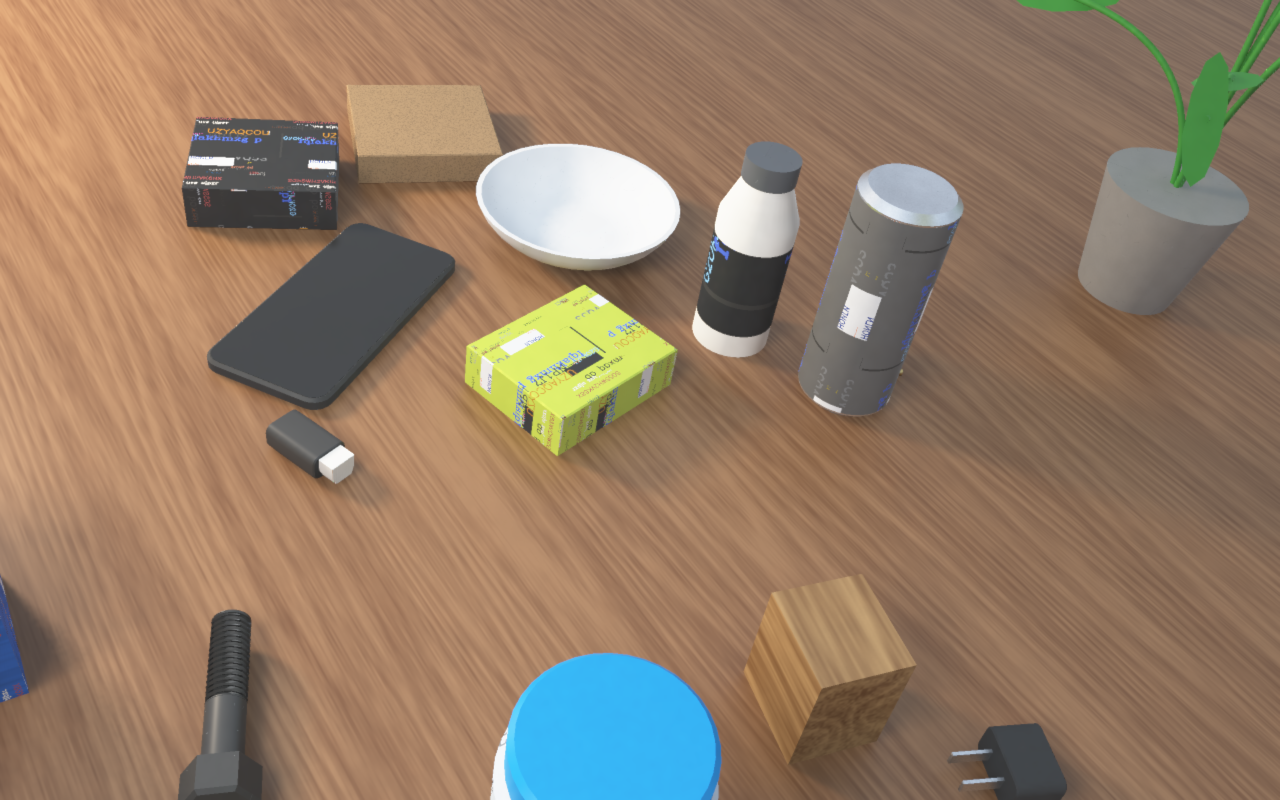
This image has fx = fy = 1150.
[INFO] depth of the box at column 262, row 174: 67.8 centimetres.
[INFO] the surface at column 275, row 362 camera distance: 59.2 centimetres.
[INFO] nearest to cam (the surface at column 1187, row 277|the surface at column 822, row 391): The surface at column 822, row 391.
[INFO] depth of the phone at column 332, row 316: 62.5 centimetres.
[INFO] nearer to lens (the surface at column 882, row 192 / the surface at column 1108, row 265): The surface at column 882, row 192.
